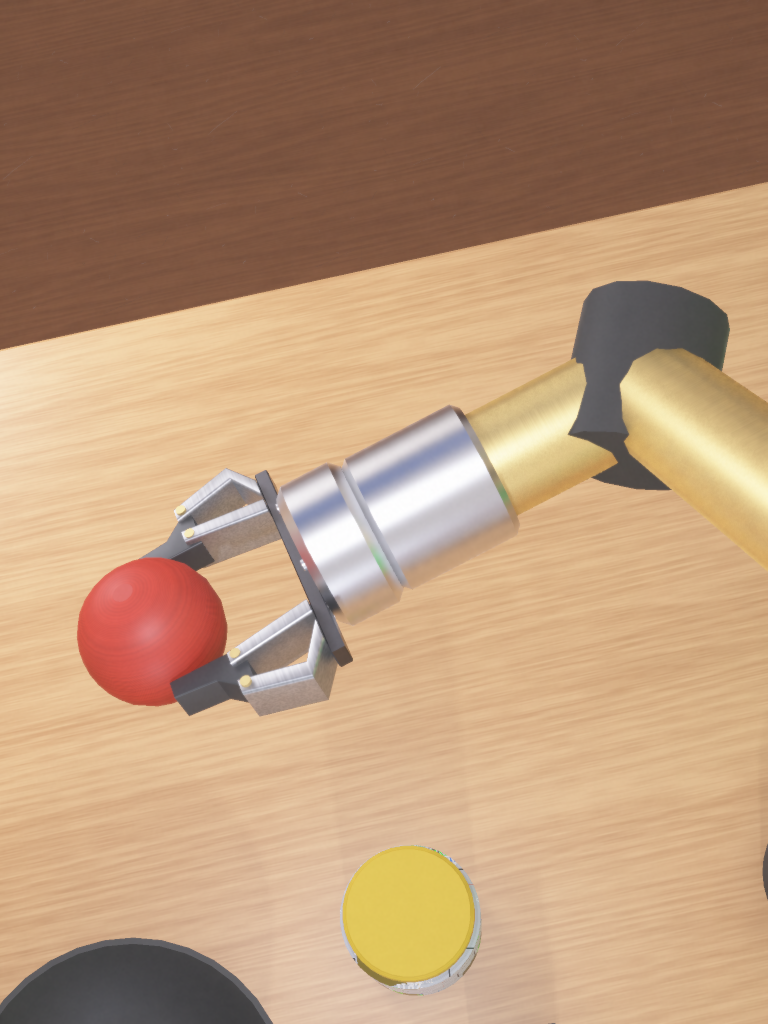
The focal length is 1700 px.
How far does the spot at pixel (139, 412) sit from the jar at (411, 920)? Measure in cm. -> 34.6 cm
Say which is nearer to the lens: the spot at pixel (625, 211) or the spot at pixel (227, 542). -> the spot at pixel (227, 542)
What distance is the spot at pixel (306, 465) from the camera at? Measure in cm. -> 95.4 cm
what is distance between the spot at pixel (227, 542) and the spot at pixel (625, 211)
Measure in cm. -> 138.4 cm
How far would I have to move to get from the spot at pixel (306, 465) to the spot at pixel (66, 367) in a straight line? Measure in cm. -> 15.4 cm
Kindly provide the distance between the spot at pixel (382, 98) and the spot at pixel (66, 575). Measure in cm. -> 126.3 cm
